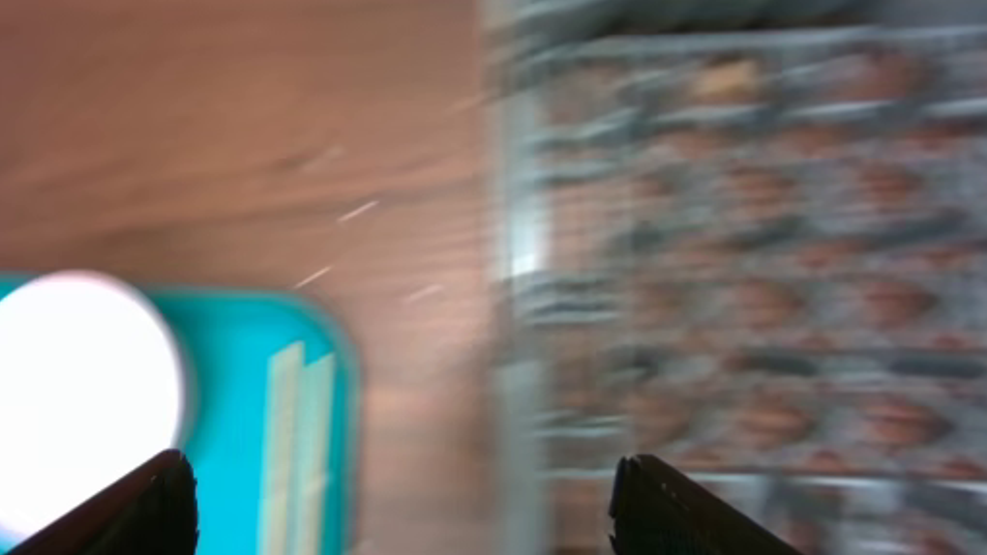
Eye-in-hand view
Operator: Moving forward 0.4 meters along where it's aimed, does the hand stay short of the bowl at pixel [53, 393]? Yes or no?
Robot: no
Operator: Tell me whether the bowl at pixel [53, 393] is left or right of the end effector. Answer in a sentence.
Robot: To line up with the bowl at pixel [53, 393], the gripper must shift left.
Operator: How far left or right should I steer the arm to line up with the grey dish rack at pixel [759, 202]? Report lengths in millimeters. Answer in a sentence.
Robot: Measured sideways from the fingers, the position of the grey dish rack at pixel [759, 202] is 171 millimeters to the right.
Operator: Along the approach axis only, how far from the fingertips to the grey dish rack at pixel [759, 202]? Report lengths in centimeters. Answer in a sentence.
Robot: Looking down the gripper's axis, the fingertips are behind the grey dish rack at pixel [759, 202] by 21.6 centimeters.
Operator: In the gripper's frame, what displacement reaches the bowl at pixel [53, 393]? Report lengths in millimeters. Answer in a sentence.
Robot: The hand-frame displacement from the fingertips to the bowl at pixel [53, 393] is 168 millimeters to the left, 111 millimeters down and 170 millimeters forward.
